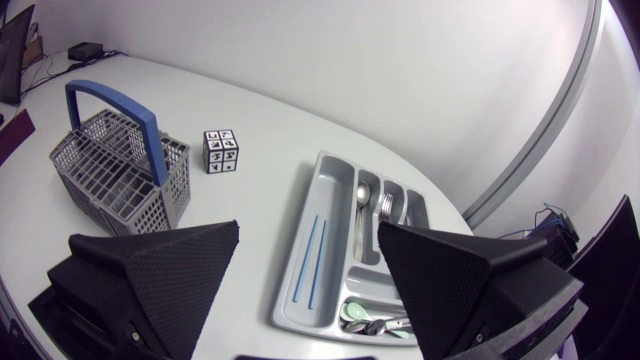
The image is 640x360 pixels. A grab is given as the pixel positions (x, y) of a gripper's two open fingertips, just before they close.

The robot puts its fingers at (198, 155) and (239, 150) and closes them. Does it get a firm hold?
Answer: Yes

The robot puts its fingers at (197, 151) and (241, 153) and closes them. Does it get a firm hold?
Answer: Yes

